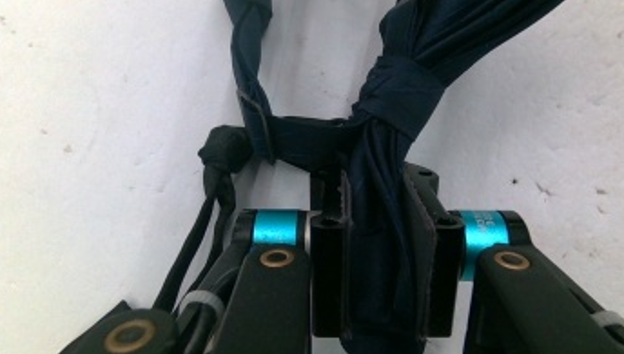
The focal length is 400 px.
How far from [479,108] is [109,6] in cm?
14.2

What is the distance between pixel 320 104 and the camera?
134mm

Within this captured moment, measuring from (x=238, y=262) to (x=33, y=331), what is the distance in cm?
10.8

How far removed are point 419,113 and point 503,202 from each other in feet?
0.174

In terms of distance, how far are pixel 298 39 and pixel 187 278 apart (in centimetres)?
8.9

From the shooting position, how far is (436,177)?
0.093m

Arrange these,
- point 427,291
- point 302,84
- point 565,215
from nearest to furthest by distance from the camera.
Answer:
point 427,291, point 565,215, point 302,84

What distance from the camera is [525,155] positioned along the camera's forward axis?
0.121 meters

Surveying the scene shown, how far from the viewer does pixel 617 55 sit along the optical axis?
0.120 m

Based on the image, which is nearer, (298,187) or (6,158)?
(298,187)

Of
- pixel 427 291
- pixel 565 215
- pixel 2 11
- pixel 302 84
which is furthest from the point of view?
pixel 2 11

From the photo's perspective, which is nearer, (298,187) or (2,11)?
(298,187)

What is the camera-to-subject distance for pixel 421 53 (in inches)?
3.35

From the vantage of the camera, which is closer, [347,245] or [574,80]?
[347,245]

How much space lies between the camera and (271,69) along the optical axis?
0.457 ft

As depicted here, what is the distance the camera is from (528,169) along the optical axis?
12.0 cm

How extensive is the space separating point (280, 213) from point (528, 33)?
4.09 inches

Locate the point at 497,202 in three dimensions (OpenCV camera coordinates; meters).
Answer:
(0.058, 0.008, 0.120)

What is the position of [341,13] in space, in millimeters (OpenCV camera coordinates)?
(11, -57, 138)

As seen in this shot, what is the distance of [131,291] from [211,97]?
72 mm

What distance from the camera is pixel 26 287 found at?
0.467 feet

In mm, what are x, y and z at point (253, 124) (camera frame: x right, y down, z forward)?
(-16, -14, 106)

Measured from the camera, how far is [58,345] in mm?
137
